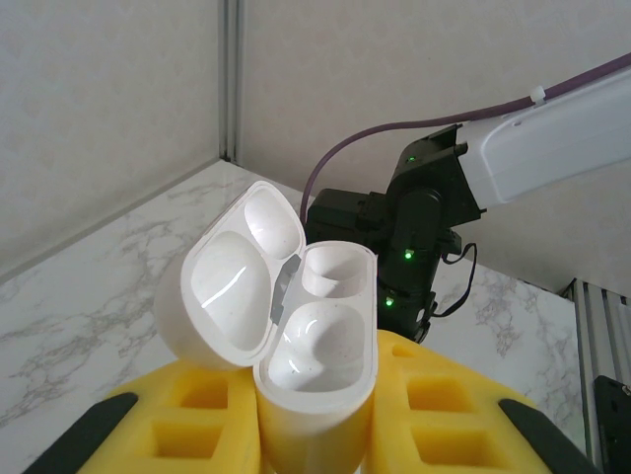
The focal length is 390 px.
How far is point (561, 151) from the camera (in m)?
0.249
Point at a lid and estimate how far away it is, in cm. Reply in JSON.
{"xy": [215, 318], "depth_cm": 6.4}
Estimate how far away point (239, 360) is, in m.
0.062
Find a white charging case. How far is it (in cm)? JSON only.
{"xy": [270, 303], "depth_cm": 7.9}
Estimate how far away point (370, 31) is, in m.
0.619
